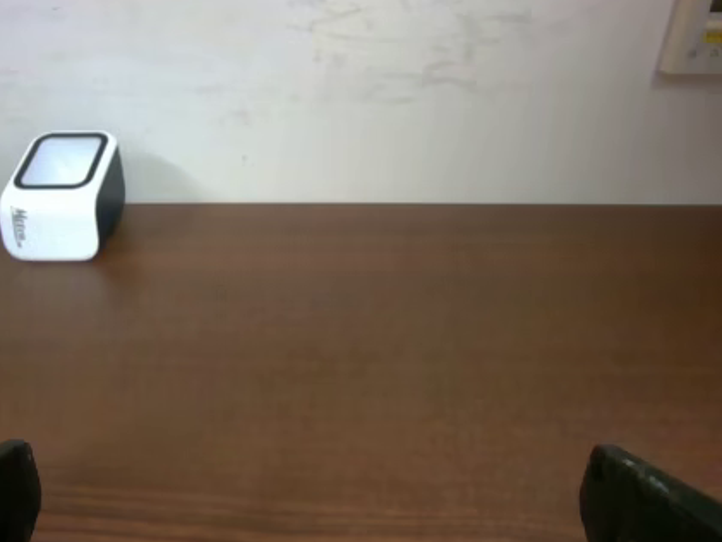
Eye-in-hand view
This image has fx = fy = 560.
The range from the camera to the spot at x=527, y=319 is 17 inches.
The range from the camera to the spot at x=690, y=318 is 18 inches.
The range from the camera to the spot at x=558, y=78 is 23 inches.
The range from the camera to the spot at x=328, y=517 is 11 inches.
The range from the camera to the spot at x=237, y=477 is 12 inches.
